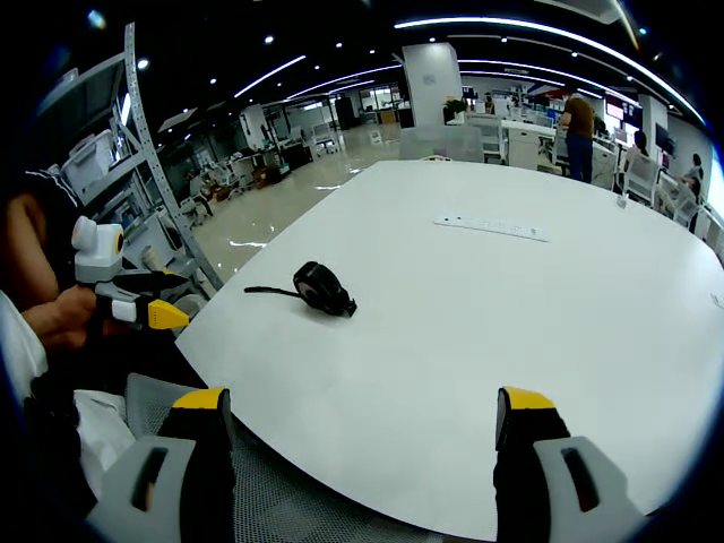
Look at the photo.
Which one is more in the foreground, the surface at 221,238 or the surface at 275,265? Answer in a sentence.
Depth-wise, of the surface at 221,238 and the surface at 275,265, the nearer is the surface at 275,265.

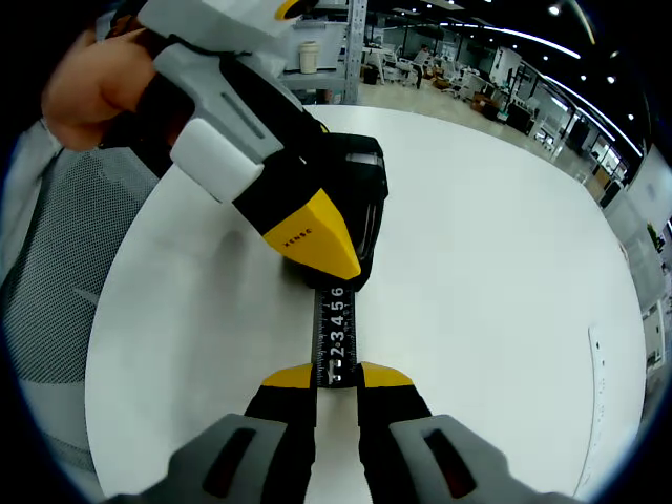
Which one is more in the foreground, the surface at 190,185 or the surface at 297,254? Answer in a sentence.
Depth-wise, of the surface at 190,185 and the surface at 297,254, the nearer is the surface at 297,254.

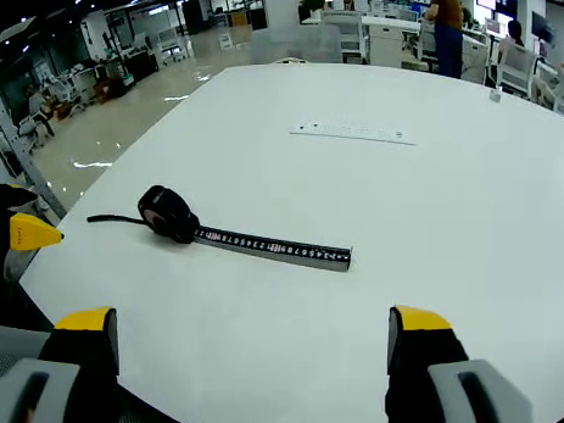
Which one is more in the foreground, the surface at 282,95 or the surface at 422,4? Answer in a sentence.
Depth-wise, of the surface at 282,95 and the surface at 422,4, the nearer is the surface at 282,95.

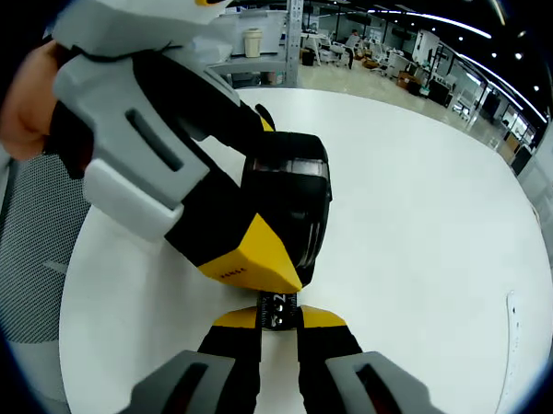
Which one is more in the foreground, the surface at 329,70 or the surface at 159,299? Answer in a sentence.
Depth-wise, of the surface at 329,70 and the surface at 159,299, the nearer is the surface at 159,299.

